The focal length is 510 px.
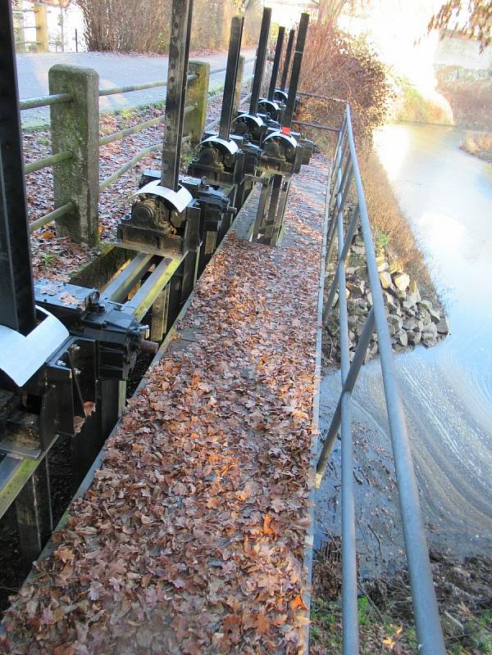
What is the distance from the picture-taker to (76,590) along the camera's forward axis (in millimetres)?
2277

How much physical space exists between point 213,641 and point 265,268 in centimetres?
425

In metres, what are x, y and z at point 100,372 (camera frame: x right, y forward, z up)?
(-0.71, 2.48, -0.22)

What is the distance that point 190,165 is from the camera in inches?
211

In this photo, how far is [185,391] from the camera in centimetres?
355

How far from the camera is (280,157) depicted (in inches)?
244

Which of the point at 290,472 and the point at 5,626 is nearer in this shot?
the point at 5,626

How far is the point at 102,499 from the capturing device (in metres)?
2.69

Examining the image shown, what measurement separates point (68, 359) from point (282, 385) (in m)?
2.00

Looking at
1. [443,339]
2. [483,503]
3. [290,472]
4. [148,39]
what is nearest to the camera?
[290,472]

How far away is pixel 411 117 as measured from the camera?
33.4m

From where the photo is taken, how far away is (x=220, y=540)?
260 cm

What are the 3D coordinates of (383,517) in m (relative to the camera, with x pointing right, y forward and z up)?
(1.55, 5.76, -2.15)

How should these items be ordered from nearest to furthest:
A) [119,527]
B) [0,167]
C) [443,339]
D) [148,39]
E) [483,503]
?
[0,167] → [119,527] → [483,503] → [443,339] → [148,39]

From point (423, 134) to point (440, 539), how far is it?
2905 centimetres

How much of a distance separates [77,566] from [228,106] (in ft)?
14.9

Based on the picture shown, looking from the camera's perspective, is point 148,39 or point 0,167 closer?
point 0,167

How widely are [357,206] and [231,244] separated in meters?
2.85

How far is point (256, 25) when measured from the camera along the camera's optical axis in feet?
95.3

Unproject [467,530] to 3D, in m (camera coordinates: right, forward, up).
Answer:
(2.73, 6.27, -2.50)

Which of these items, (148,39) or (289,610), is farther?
(148,39)

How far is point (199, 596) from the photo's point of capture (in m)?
2.33

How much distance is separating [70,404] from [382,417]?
6212 millimetres
